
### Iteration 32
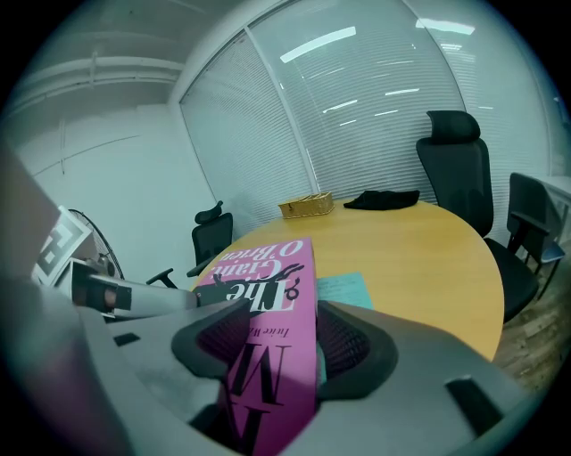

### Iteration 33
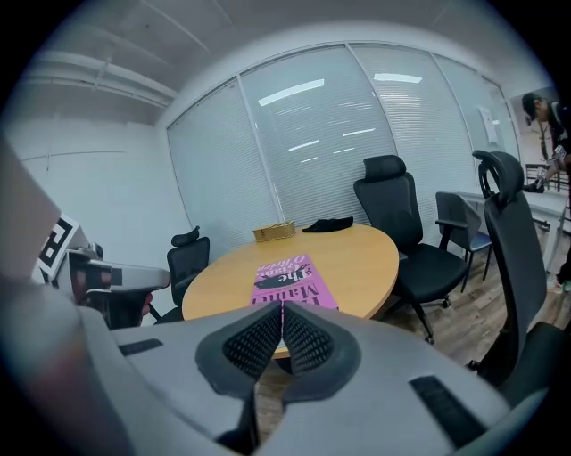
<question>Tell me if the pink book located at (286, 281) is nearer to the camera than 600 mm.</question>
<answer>Yes</answer>
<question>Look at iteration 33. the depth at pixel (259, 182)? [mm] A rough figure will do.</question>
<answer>1087 mm</answer>
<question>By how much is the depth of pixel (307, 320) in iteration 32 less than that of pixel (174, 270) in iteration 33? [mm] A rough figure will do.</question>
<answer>944 mm</answer>
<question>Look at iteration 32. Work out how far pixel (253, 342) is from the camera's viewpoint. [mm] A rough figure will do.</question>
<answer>83 mm</answer>
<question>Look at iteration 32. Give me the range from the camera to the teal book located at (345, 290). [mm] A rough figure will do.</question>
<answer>195 mm</answer>
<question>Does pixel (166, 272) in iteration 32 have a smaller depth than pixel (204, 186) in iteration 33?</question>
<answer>Yes</answer>
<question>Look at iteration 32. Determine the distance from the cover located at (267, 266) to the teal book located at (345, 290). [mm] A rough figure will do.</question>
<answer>142 mm</answer>
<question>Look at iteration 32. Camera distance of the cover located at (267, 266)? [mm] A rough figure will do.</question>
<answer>132 mm</answer>
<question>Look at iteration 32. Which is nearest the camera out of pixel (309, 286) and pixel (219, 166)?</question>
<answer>Pixel (309, 286)</answer>
